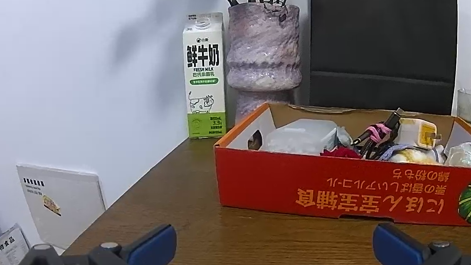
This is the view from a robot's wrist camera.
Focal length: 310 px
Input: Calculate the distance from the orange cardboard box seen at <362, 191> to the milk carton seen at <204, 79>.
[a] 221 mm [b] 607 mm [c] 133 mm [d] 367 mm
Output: d
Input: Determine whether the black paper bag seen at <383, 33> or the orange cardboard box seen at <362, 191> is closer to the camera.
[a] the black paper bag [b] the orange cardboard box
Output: b
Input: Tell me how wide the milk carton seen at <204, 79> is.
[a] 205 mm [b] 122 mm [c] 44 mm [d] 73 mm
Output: d
